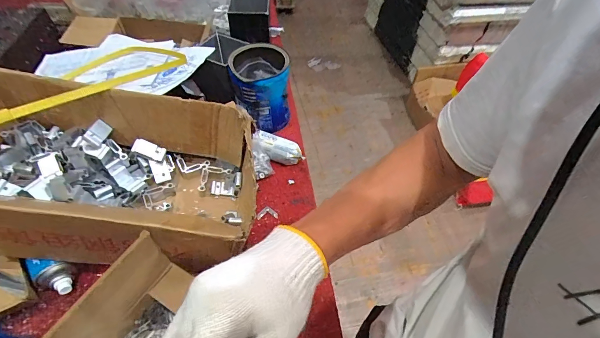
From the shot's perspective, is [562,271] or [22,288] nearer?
[562,271]

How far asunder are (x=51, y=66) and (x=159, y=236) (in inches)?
17.86

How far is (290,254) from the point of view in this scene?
27.5 cm

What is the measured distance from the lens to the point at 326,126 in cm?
161.2

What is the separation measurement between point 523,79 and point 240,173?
0.430 m

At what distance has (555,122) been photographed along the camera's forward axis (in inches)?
7.70

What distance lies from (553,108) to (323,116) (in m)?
1.453

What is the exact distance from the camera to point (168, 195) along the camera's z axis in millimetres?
559

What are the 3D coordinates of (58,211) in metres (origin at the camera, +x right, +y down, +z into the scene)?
(-0.278, 0.049, 0.370)

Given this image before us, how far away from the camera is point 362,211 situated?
329mm

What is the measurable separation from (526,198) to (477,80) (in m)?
0.142

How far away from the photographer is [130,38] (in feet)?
2.100

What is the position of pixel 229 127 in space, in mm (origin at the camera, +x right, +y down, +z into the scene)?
(-119, -70, 542)

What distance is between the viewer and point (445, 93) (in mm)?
1523

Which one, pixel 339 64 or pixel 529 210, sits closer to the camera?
pixel 529 210

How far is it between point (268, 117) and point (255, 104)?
0.043 m

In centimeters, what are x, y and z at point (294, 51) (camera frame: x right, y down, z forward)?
(-2.8, -58.8, 161.6)

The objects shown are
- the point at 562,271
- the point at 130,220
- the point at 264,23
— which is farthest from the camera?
the point at 264,23

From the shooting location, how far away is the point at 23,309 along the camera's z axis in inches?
18.14

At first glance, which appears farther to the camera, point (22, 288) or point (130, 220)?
point (22, 288)

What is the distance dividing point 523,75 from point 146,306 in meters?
0.508

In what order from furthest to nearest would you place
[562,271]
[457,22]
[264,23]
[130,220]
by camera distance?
[457,22]
[264,23]
[130,220]
[562,271]

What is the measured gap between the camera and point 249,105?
25.44 inches
